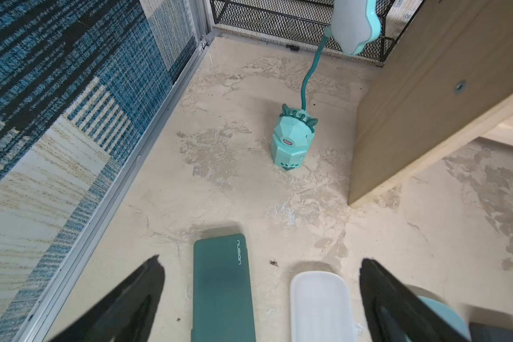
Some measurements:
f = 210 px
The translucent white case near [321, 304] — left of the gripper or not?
No.
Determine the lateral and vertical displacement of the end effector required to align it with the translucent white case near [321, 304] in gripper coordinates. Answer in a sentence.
The sideways and vertical offset from the gripper's axis to the translucent white case near [321, 304] is 76 millimeters right and 197 millimeters down.
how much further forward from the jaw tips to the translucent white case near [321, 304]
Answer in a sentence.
The along-axis distance from the fingertips to the translucent white case near [321, 304] works out to 92 millimeters.
